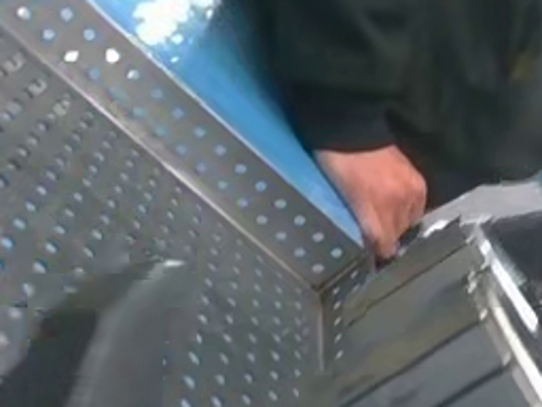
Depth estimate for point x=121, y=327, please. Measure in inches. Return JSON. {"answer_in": 3.4}
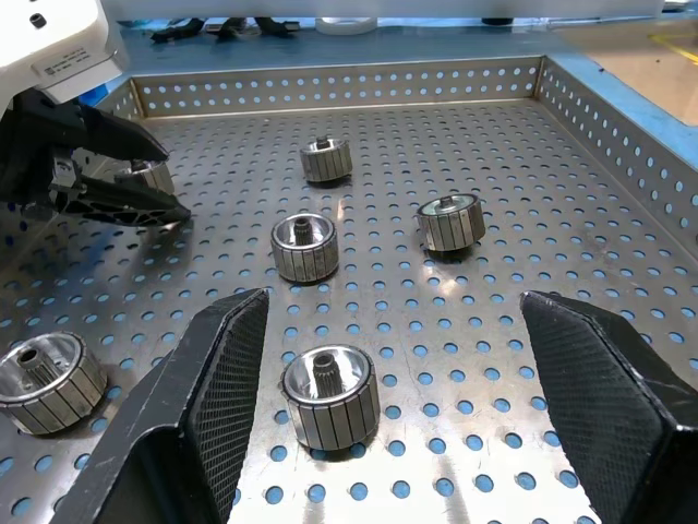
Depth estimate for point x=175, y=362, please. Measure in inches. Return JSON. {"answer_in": 2.7}
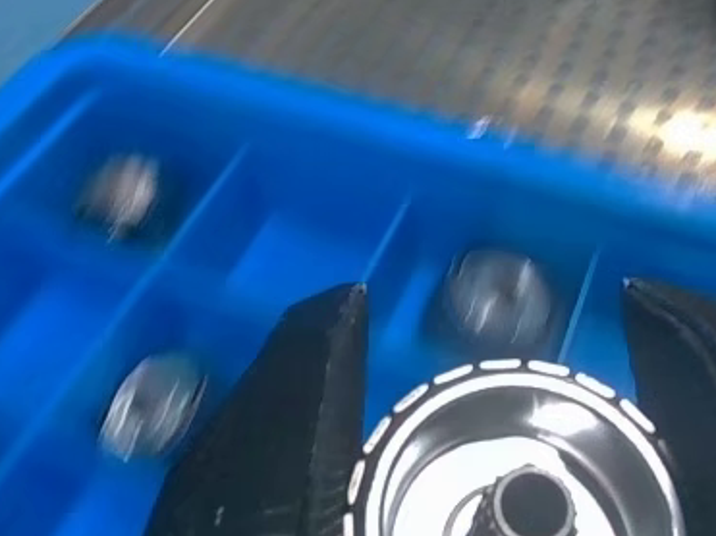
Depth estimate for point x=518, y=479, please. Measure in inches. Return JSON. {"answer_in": 3.1}
